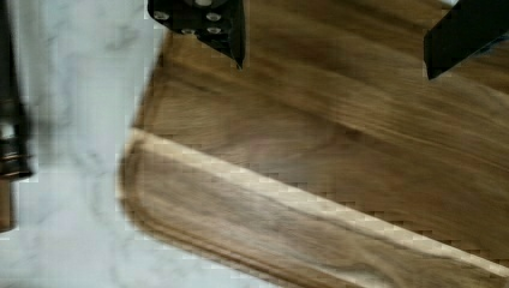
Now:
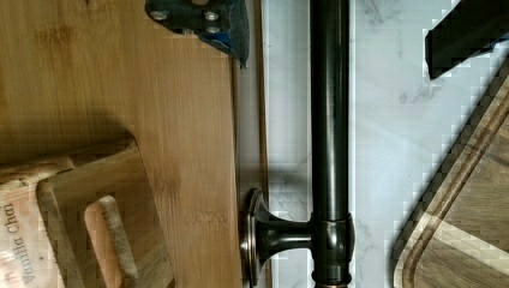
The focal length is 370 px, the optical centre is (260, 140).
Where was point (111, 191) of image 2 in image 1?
out of view
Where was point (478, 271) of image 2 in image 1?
[184, 173]
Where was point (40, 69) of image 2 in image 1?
out of view
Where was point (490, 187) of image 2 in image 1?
[179, 102]
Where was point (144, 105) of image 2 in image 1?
out of view
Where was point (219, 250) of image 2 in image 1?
out of view
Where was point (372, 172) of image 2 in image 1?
[95, 107]
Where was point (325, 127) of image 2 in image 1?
out of view
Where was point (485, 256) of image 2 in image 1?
[187, 159]
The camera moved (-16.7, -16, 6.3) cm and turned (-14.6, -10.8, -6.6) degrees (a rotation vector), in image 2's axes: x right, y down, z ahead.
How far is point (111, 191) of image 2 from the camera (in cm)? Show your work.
Match in image 1: out of view, so can't triangulate
Depth by eye ~ 15.1 cm
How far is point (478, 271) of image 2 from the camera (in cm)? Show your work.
Match in image 1: (184, 173)
Lens distortion: small
With the camera's turn undone = (184, 173) rotated by (14.6, 10.8, 6.6) degrees = (257, 73)
Shift in x = 257 - 478 = -221 px
Pixels from centre = 257 - 260 = -3 px
Depth = (focal length * move right - pixels from centre * move ahead) / shift = (370 * (-16.7) - (-3) * 6.3) / (-221) = (-6179 - (-18.9)) / (-221) = -6160.1 / (-221) = 27.9 cm
